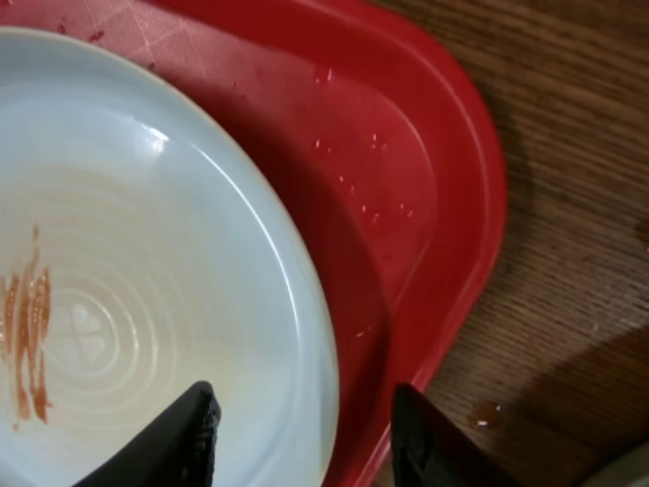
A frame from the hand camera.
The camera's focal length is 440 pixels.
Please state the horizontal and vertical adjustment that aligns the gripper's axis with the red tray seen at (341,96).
0.010 m to the right, 0.058 m up
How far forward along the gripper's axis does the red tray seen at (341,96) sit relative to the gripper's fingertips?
Approx. 0.049 m
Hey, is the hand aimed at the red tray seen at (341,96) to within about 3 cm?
Nope
